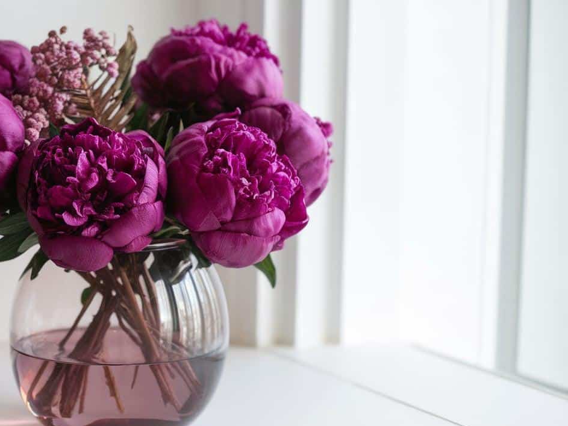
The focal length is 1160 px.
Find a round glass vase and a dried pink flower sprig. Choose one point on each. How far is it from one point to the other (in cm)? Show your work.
Round glass vase: pixel (120, 343), depth ≈ 90.3 cm
Dried pink flower sprig: pixel (61, 78), depth ≈ 91.0 cm
Difference across the image ≈ 21.2 cm
Depth difference = 91.0 - 90.3 = 0.7 cm
Straight-line distance = sqrt(difference across the image^2 + depth difference^2) = sqrt(21.2^2 + 0.7^2) = 21.2 cm
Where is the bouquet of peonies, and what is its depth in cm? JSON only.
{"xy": [114, 159], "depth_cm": 79.6}
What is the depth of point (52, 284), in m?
0.919
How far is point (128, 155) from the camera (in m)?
0.803
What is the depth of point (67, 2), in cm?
119.9
